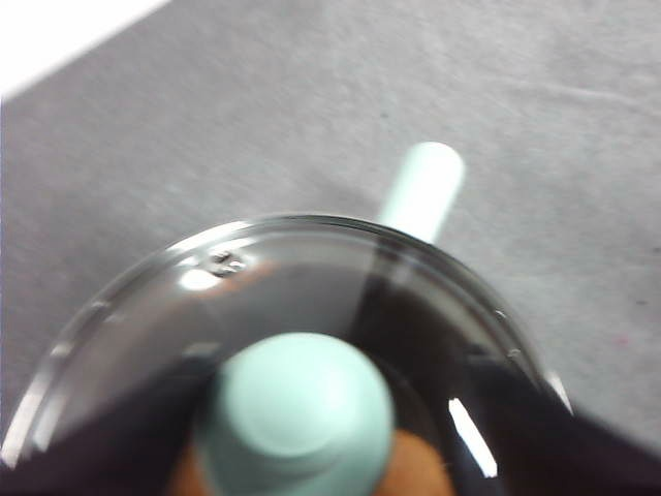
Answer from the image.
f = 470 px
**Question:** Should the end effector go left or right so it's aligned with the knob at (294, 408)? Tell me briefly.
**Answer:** For the knob at (294, 408), it's left.

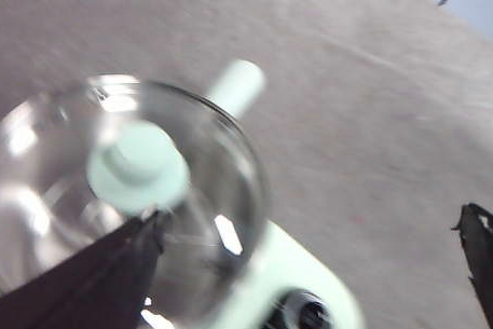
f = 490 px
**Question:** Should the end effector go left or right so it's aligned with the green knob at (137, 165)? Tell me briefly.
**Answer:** For the green knob at (137, 165), it's left.

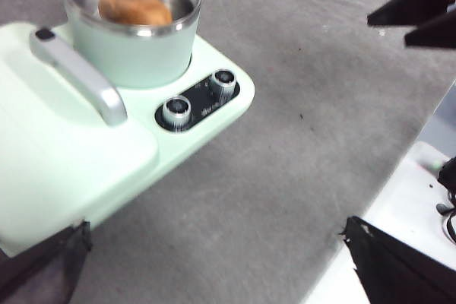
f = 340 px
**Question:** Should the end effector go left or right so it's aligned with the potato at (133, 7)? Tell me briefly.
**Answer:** For the potato at (133, 7), it's left.

